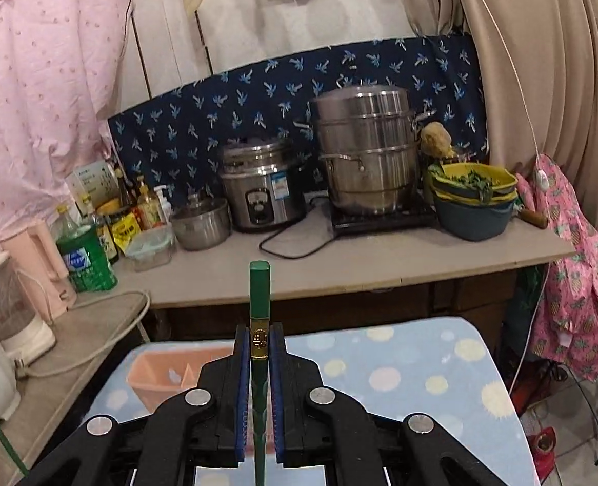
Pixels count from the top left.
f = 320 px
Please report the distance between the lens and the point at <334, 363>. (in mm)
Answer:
483 millimetres
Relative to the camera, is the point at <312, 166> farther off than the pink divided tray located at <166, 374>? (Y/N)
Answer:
Y
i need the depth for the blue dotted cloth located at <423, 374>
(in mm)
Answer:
422 millimetres
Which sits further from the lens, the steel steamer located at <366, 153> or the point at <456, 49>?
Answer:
the point at <456, 49>
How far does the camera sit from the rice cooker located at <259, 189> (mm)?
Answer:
884 millimetres
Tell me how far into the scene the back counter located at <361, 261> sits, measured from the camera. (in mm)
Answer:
710 millimetres
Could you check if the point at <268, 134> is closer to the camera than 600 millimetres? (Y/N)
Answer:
N
